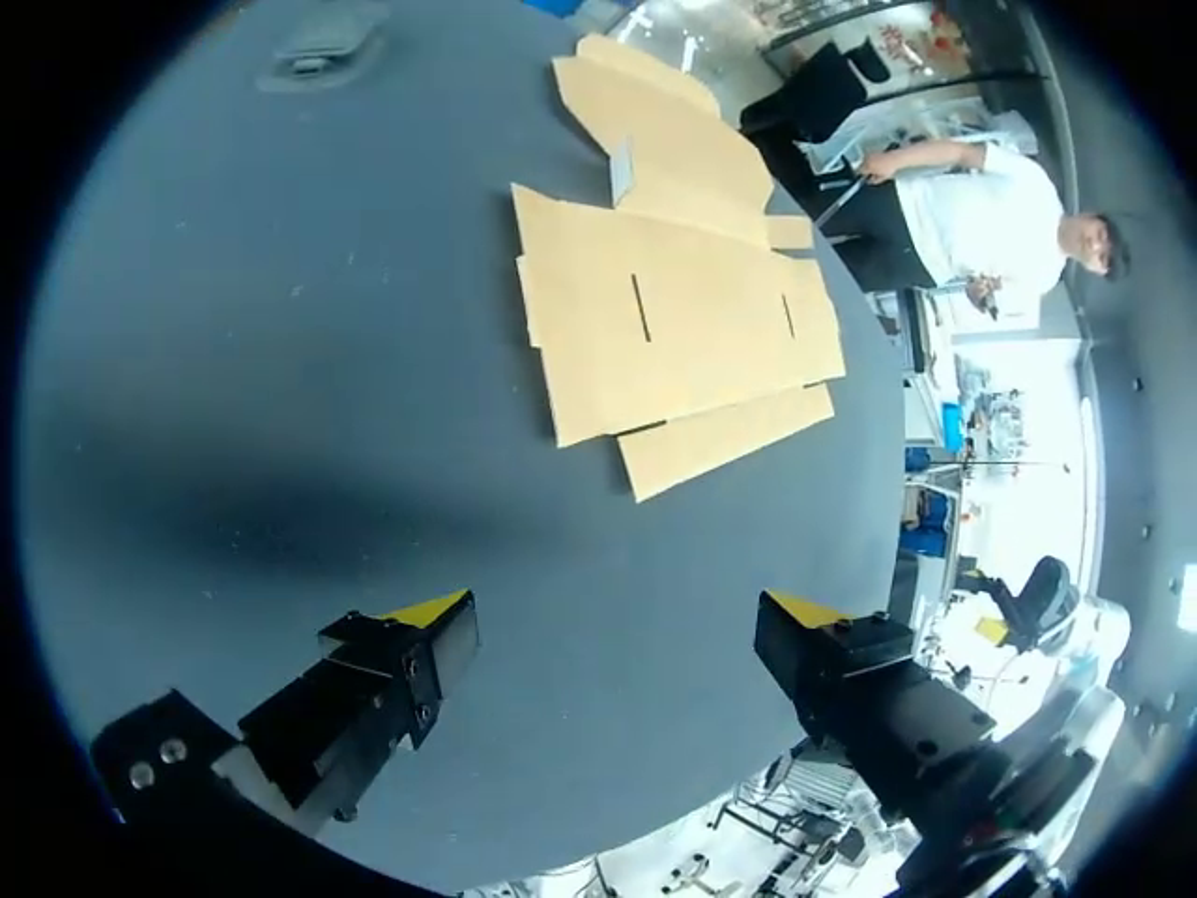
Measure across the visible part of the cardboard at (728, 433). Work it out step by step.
Real size ≈ 3.8 cm
Endpoints: (720, 407), (736, 459)
Apparent size = √((736 - 720)² + (459 - 407)²) = 54 px
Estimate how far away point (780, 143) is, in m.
1.113
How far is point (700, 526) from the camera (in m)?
0.254
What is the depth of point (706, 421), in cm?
25.5
